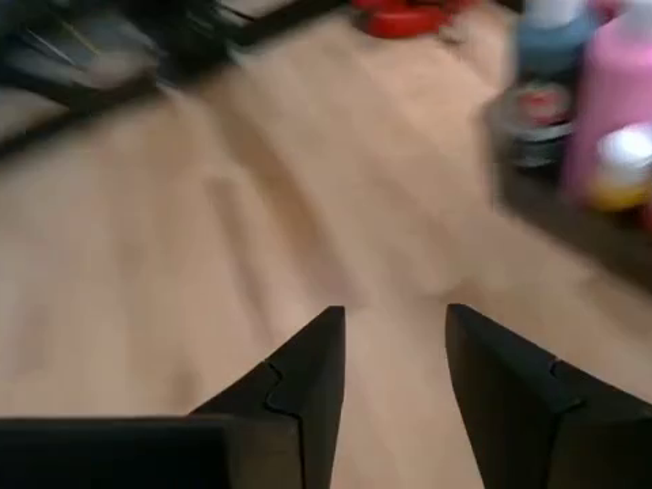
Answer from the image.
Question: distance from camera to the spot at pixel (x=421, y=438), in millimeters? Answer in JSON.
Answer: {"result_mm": 271}

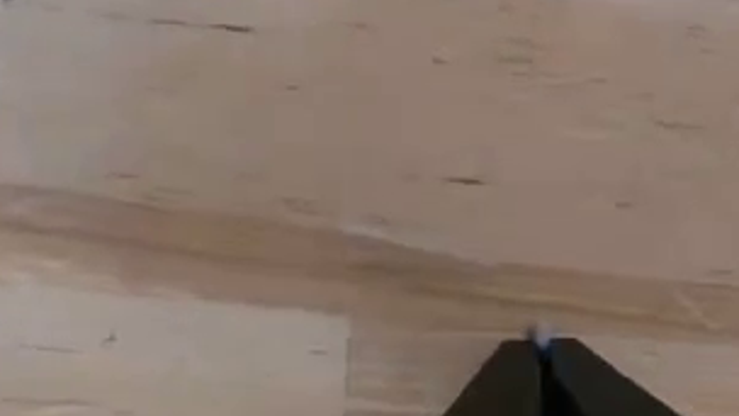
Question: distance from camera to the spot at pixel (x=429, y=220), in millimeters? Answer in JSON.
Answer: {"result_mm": 105}

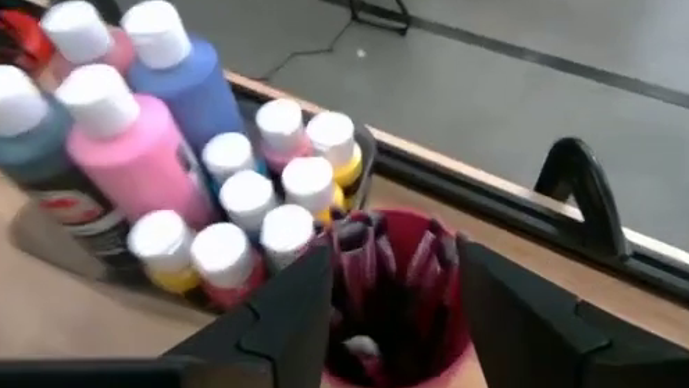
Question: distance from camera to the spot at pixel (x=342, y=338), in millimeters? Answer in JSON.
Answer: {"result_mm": 206}

